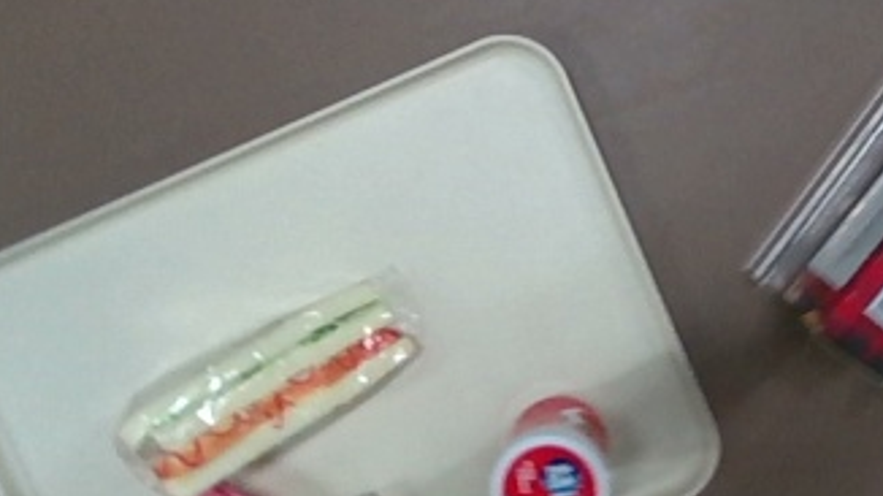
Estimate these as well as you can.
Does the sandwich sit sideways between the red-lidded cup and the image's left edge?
Yes
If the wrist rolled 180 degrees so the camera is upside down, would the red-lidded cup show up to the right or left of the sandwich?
Left
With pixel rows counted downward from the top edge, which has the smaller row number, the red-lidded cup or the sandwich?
The sandwich
